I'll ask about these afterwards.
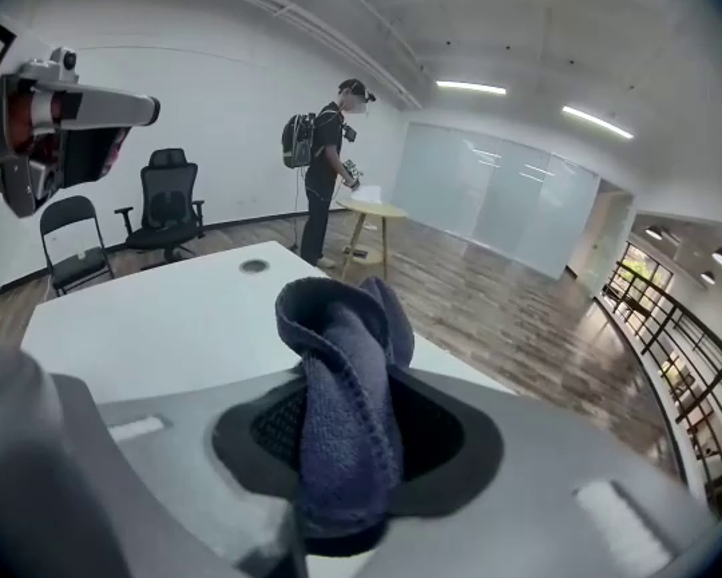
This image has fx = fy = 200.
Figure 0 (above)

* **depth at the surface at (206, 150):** 155 centimetres
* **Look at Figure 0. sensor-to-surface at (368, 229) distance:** 314 centimetres
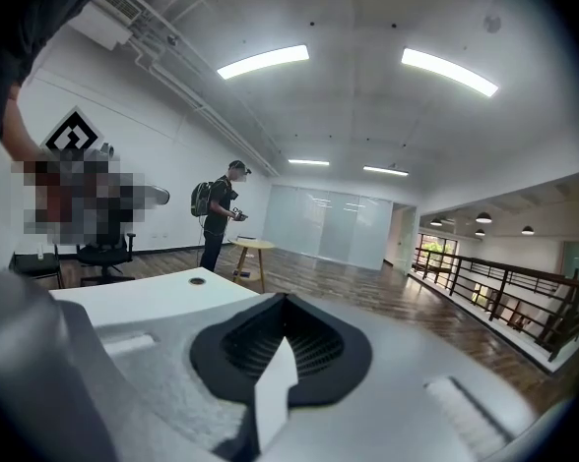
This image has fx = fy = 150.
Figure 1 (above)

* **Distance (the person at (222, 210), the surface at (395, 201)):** 478 centimetres
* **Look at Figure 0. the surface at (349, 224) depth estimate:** 322 centimetres
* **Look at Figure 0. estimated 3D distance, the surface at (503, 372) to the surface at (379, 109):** 433 centimetres
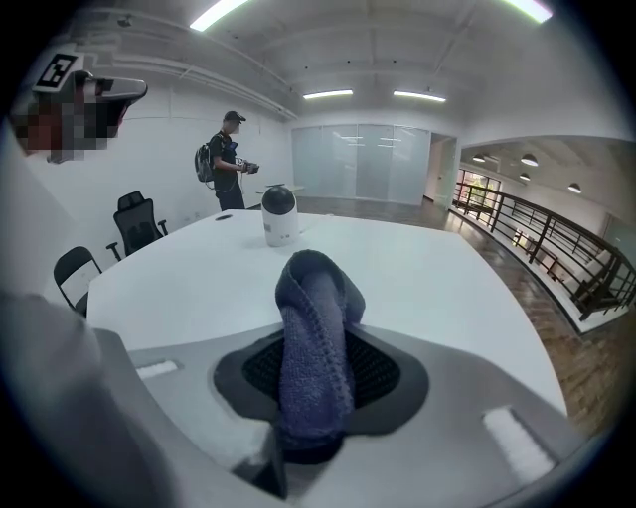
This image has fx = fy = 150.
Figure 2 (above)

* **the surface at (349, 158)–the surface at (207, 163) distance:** 380 centimetres
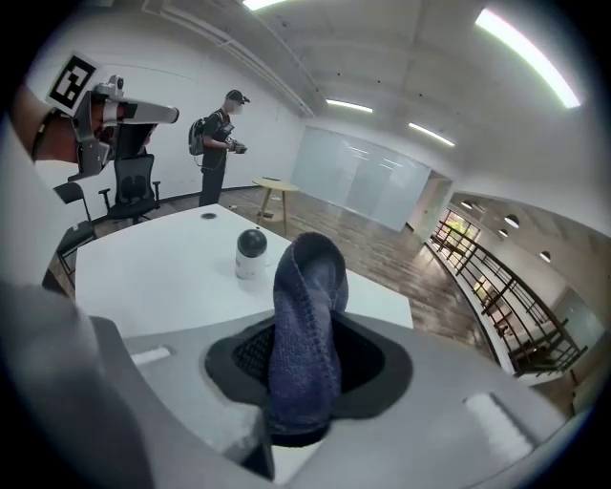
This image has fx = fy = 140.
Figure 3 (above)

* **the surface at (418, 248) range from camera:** 333 centimetres
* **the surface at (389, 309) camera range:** 34 centimetres
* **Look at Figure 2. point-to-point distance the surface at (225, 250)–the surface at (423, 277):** 38 centimetres
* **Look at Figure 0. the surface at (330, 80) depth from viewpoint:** 202 centimetres
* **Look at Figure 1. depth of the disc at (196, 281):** 48 centimetres
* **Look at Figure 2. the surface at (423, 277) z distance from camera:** 21 centimetres
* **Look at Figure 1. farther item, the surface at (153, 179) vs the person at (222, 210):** the surface at (153, 179)
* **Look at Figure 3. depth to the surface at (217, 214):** 52 centimetres
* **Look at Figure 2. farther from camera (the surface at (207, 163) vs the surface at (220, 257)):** the surface at (207, 163)
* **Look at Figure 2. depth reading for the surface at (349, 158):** 393 centimetres
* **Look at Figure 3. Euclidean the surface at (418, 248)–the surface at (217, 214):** 432 centimetres
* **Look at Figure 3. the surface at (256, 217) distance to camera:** 225 centimetres
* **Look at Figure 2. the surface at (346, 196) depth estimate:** 447 centimetres
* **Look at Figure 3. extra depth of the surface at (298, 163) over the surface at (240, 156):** 173 centimetres
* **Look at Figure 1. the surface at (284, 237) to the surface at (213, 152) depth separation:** 230 centimetres
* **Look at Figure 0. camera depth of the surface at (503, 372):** 115 centimetres
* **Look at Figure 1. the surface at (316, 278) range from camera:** 277 centimetres
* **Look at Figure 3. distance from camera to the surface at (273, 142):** 339 centimetres
